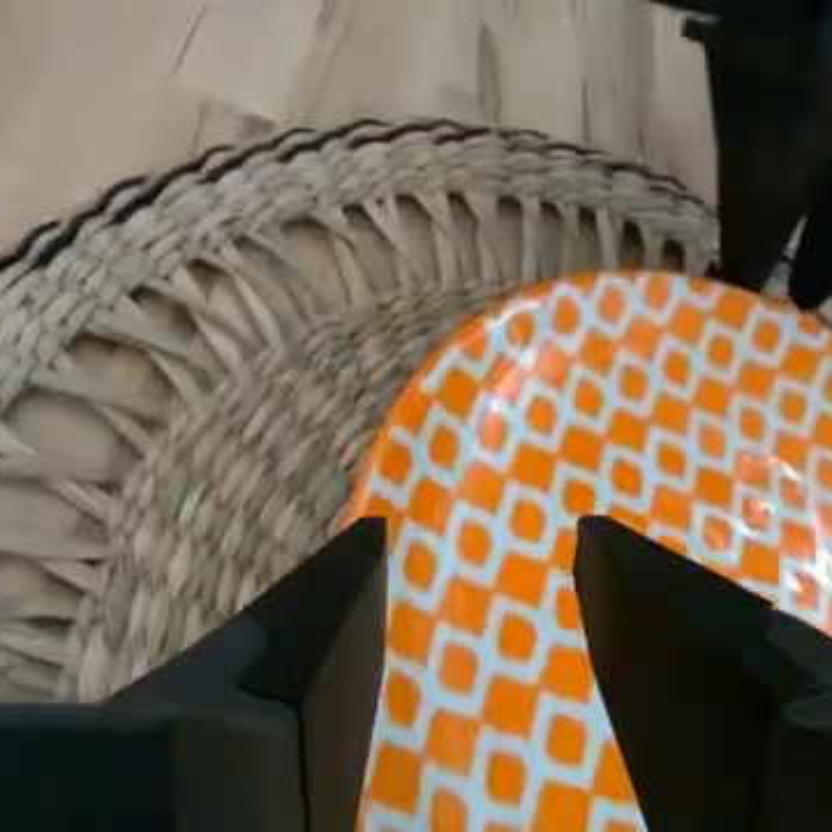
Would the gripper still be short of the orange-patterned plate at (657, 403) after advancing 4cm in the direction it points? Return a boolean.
True
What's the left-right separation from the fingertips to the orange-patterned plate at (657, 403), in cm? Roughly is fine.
Right 6cm
